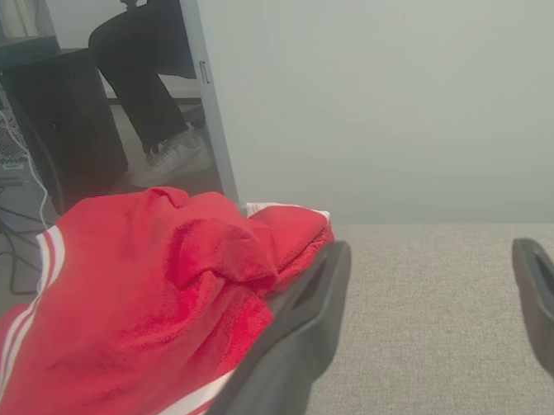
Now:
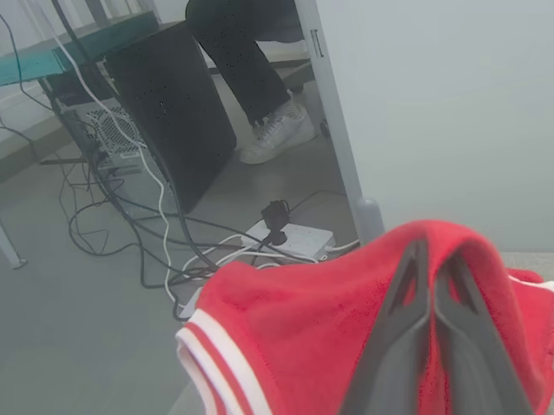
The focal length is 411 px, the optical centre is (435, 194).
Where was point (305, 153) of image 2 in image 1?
[197, 182]
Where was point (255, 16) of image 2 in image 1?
[160, 52]
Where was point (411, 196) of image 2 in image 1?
[278, 200]
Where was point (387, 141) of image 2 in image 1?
[258, 152]
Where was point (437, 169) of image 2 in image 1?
[299, 177]
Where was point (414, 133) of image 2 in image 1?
[280, 146]
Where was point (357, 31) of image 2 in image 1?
[236, 65]
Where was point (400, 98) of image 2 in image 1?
[268, 118]
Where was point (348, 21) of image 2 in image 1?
[230, 58]
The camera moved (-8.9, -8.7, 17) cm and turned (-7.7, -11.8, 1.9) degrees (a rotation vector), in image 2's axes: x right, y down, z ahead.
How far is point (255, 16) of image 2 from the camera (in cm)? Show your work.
In image 1: (160, 52)
Lens distortion: too large to triangulate
Estimated depth ≈ 117.4 cm
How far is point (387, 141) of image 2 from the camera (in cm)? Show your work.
In image 1: (258, 152)
Lens distortion: small
Corrected for the turn = (258, 152) rotated by (7.7, 11.8, -1.9) degrees = (347, 104)
Parallax in x = 347 - 387 = -40 px
Pixels from centre = 347 - 435 = -88 px
Depth = (focal length × move right - pixels from centre × move ahead) / parallax = (411 × (-8.9) - (-88) × 17) / (-40) = (-3657.9 - (-1496)) / (-40) = -2161.9 / (-40) = 54.0 cm
